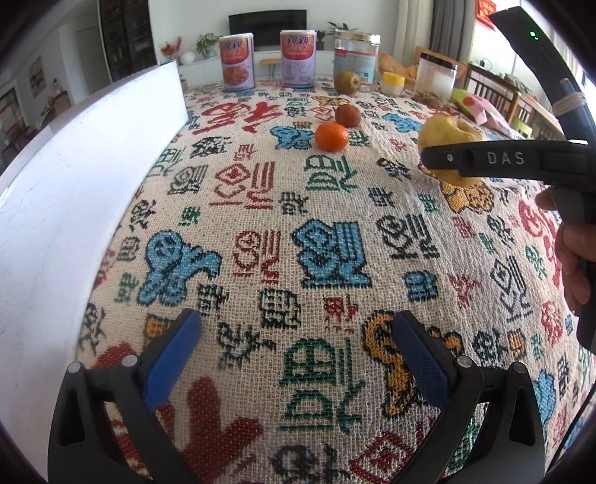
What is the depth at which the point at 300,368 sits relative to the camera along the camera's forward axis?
0.10 metres

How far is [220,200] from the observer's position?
165mm

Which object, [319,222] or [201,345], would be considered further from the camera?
[319,222]

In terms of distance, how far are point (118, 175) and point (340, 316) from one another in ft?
0.67

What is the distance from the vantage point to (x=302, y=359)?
101mm

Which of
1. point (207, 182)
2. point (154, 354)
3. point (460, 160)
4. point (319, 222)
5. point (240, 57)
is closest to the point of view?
point (154, 354)

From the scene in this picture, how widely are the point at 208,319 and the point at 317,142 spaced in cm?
17.8

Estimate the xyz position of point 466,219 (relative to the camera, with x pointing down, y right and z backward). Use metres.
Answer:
(-0.024, 0.146, -0.156)

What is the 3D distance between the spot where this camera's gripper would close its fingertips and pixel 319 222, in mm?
58

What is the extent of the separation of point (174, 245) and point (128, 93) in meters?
0.16

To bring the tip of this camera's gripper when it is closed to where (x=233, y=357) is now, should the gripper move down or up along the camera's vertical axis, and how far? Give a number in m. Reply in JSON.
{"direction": "down", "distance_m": 0.019}

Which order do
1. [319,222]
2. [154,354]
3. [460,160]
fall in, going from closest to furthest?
[154,354] → [460,160] → [319,222]

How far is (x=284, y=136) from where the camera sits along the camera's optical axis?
0.23 m

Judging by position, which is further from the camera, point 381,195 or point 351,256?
point 381,195

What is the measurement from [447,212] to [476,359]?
0.12 m

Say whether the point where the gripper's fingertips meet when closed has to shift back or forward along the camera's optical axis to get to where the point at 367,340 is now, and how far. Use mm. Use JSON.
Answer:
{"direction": "back", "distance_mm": 25}

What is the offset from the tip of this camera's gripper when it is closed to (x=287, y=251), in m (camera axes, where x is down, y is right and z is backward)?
(-0.032, -0.004, -0.008)

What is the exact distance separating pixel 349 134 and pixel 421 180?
0.327 feet

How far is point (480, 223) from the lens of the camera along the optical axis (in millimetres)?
154

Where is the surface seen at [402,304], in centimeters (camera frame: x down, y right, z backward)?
(3.2, 6.0, -11.6)

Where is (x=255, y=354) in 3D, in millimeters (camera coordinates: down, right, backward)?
(52, -19, -102)

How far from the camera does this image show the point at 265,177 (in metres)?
0.18

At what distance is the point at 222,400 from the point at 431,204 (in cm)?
19.8

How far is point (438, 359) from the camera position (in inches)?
2.57

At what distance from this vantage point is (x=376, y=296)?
0.391ft

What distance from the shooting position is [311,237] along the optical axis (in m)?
0.14

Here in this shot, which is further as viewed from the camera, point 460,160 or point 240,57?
point 240,57
